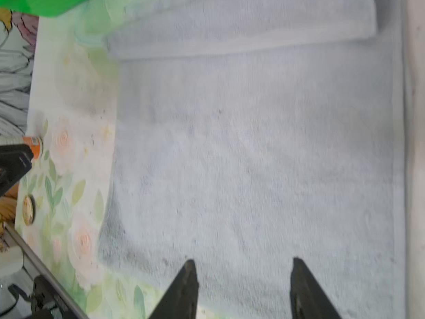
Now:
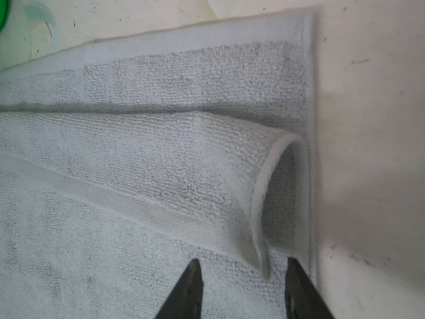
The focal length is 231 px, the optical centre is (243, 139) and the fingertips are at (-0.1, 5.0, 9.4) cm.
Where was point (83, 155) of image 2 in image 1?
[218, 22]
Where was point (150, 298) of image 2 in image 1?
[272, 105]
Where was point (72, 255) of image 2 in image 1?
[204, 100]
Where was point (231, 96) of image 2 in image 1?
out of view
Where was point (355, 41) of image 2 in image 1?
out of view
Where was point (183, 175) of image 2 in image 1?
[302, 6]
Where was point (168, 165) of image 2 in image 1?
[289, 4]
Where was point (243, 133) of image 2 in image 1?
out of view
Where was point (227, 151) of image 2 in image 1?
out of view
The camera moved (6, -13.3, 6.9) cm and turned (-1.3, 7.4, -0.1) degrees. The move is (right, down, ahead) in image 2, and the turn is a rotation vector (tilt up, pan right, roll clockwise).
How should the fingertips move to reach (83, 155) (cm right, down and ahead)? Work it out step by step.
In image 1: (218, 22)
Lens distortion: small, but non-square pixels can throw off triangulation
Depth ~ 16.6 cm
Right of the camera = (x - centre x) * depth / focal length = (83 - 243) * 16.6 / 231 = -11.5 cm
Down from the camera = (y - centre y) * depth / focal length = (155 - 139) * 16.6 / 231 = 1.1 cm
Offset = (right, down, depth) - fingertips = (-11.5, 1.1, 16.6) - (-0.1, 5.0, 9.4) = (-11.4, -3.9, 7.2) cm
Is that point where the fingertips would close? no
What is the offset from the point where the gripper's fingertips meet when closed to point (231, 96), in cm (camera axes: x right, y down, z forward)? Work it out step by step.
In image 1: out of view, so can't triangulate
Depth ~ 13.1 cm
Right of the camera ~ -0.7 cm
Down from the camera ~ -2.2 cm
Offset = (right, down, depth) - fingertips = (-0.7, -2.2, 13.1) - (-0.1, 5.0, 9.4) = (-0.6, -7.2, 3.7) cm
Is that point where the fingertips would close? no
